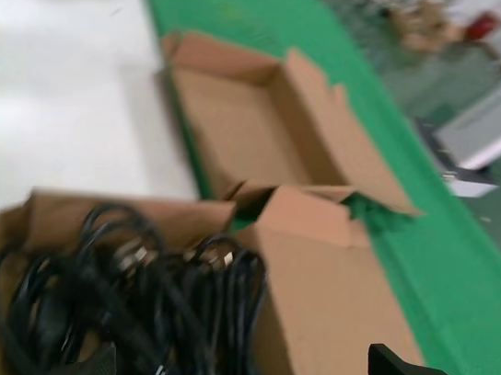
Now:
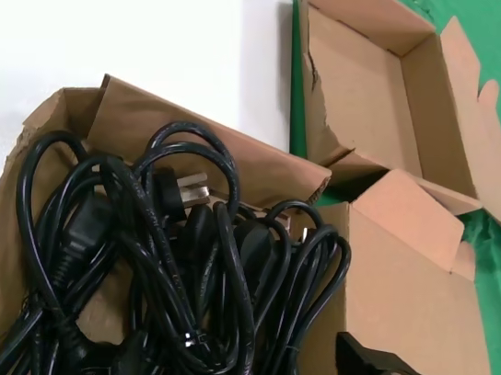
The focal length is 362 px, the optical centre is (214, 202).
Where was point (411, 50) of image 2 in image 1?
[270, 79]
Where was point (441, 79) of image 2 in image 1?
[297, 99]
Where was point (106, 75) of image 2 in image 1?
[32, 189]
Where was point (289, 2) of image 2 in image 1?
[160, 69]
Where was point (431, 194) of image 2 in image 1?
[315, 193]
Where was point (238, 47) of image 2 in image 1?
[130, 119]
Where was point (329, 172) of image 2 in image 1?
[233, 203]
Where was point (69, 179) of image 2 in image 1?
[25, 282]
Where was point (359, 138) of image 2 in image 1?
[250, 165]
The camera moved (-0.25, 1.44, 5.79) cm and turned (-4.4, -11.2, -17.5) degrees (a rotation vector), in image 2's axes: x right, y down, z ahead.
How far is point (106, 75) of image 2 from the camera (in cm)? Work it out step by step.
In image 1: (32, 189)
Lens distortion: small
With the camera's turn undone = (32, 189) rotated by (4.4, 11.2, 17.5) degrees = (127, 123)
Shift in y = 123 - 75 = 48 px
Pixels from centre = 123 - 202 = -79 px
Depth = (focal length × move down - pixels from centre × move ahead) / shift = (362 × 1.44 - (-79) × 5.79) / 48 = (521.28 - (-457.41)) / 48 = 978.69 / 48 = 20.4 cm
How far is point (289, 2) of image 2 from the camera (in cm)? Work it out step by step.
In image 1: (160, 69)
Lens distortion: small
With the camera's turn undone = (160, 69) rotated by (4.4, 11.2, 17.5) degrees = (278, 37)
Shift in y = 37 - 2 = 35 px
Pixels from centre = 37 - 202 = -165 px
Depth = (focal length × move down - pixels from centre × move ahead) / shift = (362 × 1.44 - (-165) × 5.79) / 35 = (521.28 - (-955.35)) / 35 = 1476.63 / 35 = 42.2 cm
